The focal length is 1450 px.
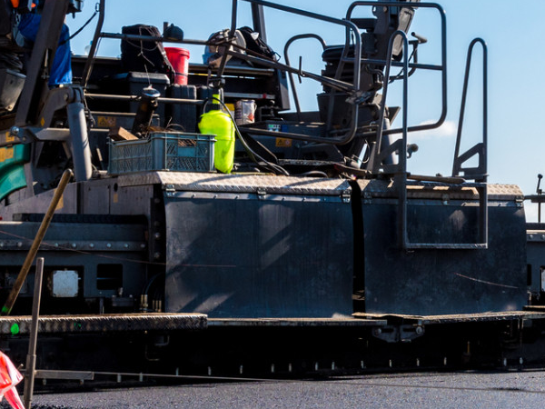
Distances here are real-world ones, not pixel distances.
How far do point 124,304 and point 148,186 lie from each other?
52 cm

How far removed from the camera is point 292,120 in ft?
25.3

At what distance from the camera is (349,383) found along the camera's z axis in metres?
6.44

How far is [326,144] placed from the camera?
7.43m

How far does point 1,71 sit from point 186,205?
1.27m

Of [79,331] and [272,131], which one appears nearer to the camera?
[79,331]

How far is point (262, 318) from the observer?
650 centimetres

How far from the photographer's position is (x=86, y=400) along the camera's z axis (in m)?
5.63

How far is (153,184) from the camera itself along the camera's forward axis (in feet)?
21.2

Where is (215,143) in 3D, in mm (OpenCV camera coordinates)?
(-256, -283, 6759)

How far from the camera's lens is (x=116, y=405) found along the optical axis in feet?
17.7

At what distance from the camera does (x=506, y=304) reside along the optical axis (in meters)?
7.21

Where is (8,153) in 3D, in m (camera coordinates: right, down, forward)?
(-1.21, -0.24, 6.96)

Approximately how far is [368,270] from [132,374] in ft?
4.05

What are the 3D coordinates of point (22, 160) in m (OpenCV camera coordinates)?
(-1.13, -0.21, 6.87)

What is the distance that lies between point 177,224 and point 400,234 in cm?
110

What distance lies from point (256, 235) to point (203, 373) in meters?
0.64

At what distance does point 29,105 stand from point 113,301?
108 cm

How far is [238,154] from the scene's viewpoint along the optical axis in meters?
7.19
